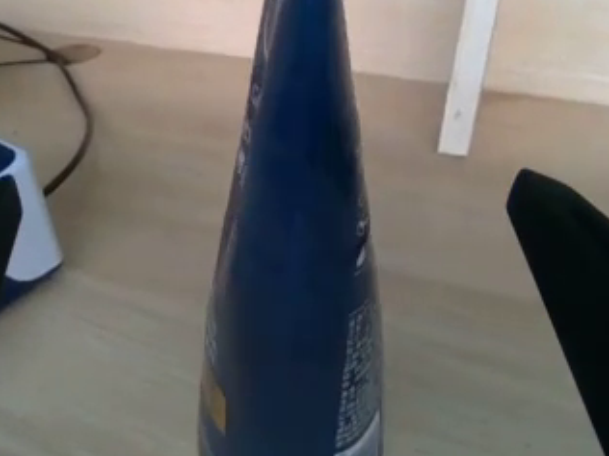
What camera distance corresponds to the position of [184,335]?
27.9 centimetres

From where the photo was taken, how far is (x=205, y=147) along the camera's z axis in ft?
1.385

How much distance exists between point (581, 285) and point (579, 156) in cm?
33.2

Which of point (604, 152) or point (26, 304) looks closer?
point (26, 304)

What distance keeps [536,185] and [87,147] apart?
0.354m

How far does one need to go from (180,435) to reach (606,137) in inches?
12.90

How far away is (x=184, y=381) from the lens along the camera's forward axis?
257 mm

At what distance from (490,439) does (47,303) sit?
201 mm

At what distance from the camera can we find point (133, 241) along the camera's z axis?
0.334 m

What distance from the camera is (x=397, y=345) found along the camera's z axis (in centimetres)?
28.0

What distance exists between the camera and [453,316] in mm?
295

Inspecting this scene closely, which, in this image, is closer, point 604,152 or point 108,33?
point 604,152

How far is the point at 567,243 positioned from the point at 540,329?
0.648 ft

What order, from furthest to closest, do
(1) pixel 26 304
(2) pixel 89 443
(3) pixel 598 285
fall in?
(1) pixel 26 304, (2) pixel 89 443, (3) pixel 598 285

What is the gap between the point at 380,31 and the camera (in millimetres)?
468

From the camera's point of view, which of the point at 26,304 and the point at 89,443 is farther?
the point at 26,304

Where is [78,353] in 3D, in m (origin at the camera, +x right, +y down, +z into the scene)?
(-0.099, 0.055, 0.268)

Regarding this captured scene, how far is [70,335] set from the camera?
0.275 m

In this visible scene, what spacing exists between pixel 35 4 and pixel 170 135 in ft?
0.813

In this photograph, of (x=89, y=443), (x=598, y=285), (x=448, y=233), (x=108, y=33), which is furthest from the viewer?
(x=108, y=33)

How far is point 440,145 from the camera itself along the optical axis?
389mm

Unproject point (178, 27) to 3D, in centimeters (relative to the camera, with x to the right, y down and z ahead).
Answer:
(-10.7, -17.0, 52.4)

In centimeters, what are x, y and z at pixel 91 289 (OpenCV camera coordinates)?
(-10.4, 3.0, 30.1)
